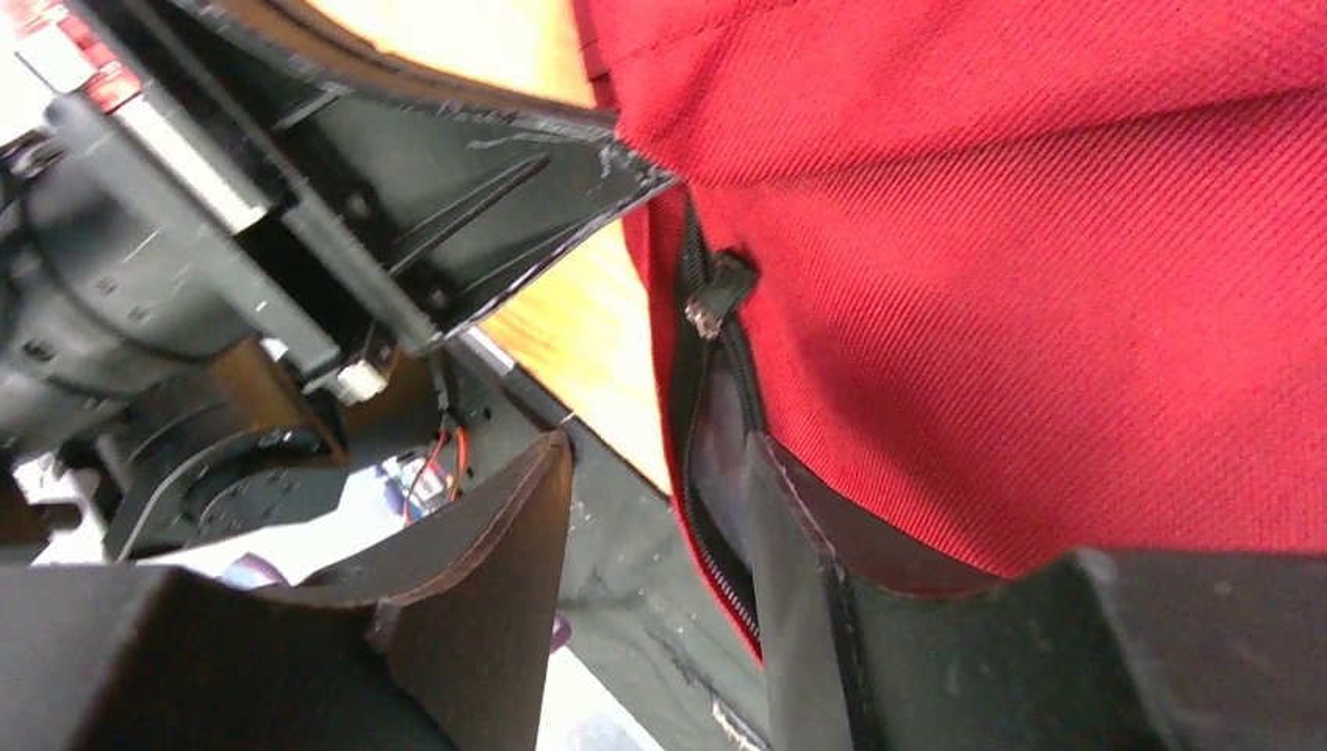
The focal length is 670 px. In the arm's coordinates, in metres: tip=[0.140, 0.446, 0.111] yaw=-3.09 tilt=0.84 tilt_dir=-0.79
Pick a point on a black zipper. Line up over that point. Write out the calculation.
Black zipper: at (715, 280)
Going straight down, the gripper lands at: (728, 403)
Error right in the image ≈ 0.000 m
Error up in the image ≈ 0.034 m
Image right, in the arm's axes = (cos(yaw), sin(yaw)) = (cos(-3.09), sin(-3.09)) = (-0.999, -0.052)
Image up, in the arm's axes = (-sin(yaw), cos(yaw)) = (0.052, -0.999)
Move = error right × image right + error up × image up = 0.000 × (-0.999, -0.052) + 0.034 × (0.052, -0.999) = (0.002, -0.034) m
New position = tip + move = (0.140, 0.446) + (0.002, -0.034) = (0.142, 0.412) m
Distance to move = √(0.002² + (-0.034)²) = 0.034 m
Lined up to begin with (within 0.02 m)? 0.034 ≥ 0.02, so no
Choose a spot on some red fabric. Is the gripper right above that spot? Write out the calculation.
Red fabric: at (1011, 180)
Going straight down, the gripper lands at: (728, 403)
Error right in the image ≈ 0.068 m
Error up in the image ≈ 0.058 m
Image right, in the arm's axes = (cos(yaw), sin(yaw)) = (cos(-3.09), sin(-3.09)) = (-0.999, -0.052)
Image up, in the arm's axes = (-sin(yaw), cos(yaw)) = (0.052, -0.999)
Move = error right × image right + error up × image up = 0.068 × (-0.999, -0.052) + 0.058 × (0.052, -0.999) = (-0.065, -0.061) m
New position = tip + move = (0.140, 0.446) + (-0.065, -0.061) = (0.075, 0.385) m
Distance to move = √((-0.065)² + (-0.061)²) = 0.089 m
Lined up (within 0.02 m)? 0.089 ≥ 0.02, so no
